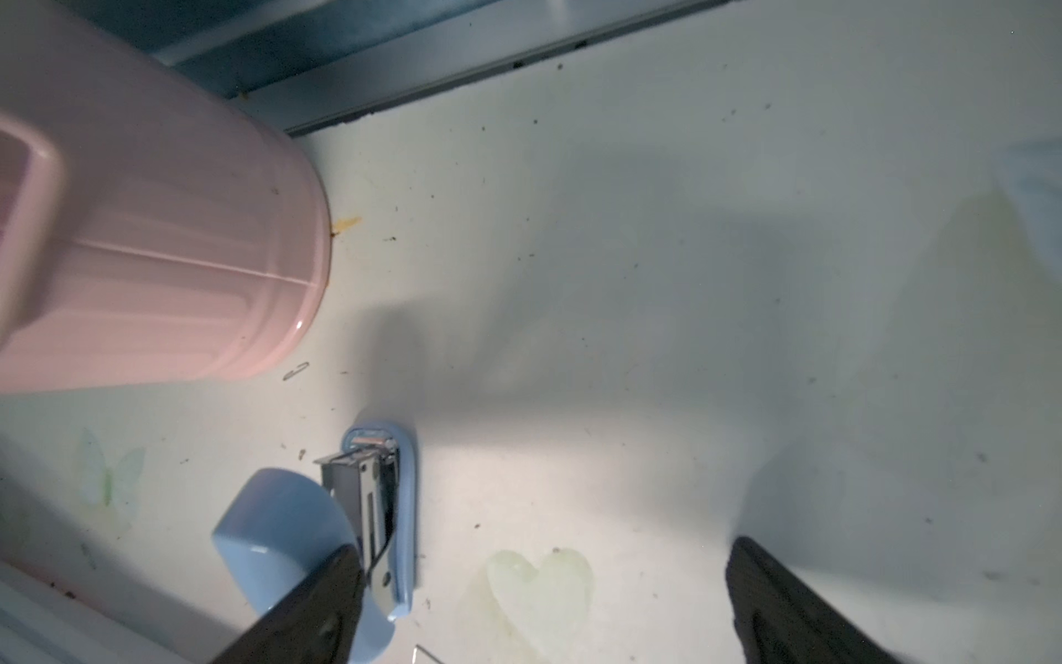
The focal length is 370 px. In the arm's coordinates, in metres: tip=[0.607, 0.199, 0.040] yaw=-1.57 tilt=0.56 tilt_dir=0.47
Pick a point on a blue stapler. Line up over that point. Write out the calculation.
Blue stapler: at (322, 534)
Spot straight below the gripper: (553, 526)
Offset right in the image ≈ -0.045 m
Offset up in the image ≈ 0.009 m (as if seen from straight overhead; perspective puts the point's pixel below the landing spot)
Image right, in the arm's axes = (cos(yaw), sin(yaw)) = (cos(-1.57), sin(-1.57)) = (0.001, -1.000)
Image up, in the arm's axes = (-sin(yaw), cos(yaw)) = (1.000, 0.001)
Move = offset right × image right + offset up × image up = -0.045 × (0.001, -1.000) + 0.009 × (1.000, 0.001) = (0.009, 0.045) m
Goal = tip + move = (0.607, 0.199) + (0.009, 0.045) = (0.616, 0.244) m
Length of the move = √(0.009² + 0.045²) = 0.046 m
Lined up before the move (within 0.02 m)? 0.046 ≥ 0.02, so no
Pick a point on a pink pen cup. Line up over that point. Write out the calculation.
Pink pen cup: at (143, 229)
Spot straight below the gripper: (553, 526)
Offset right in the image ≈ -0.076 m
Offset up in the image ≈ 0.072 m
Image right, in the arm's axes = (cos(yaw), sin(yaw)) = (cos(-1.57), sin(-1.57)) = (0.001, -1.000)
Image up, in the arm's axes = (-sin(yaw), cos(yaw)) = (1.000, 0.001)
Move = offset right × image right + offset up × image up = -0.076 × (0.001, -1.000) + 0.072 × (1.000, 0.001) = (0.072, 0.076) m
Goal = tip + move = (0.607, 0.199) + (0.072, 0.076) = (0.679, 0.275) m
Length of the move = √(0.072² + 0.076²) = 0.105 m
Lined up before the move (within 0.02 m)? 0.105 ≥ 0.02, so no
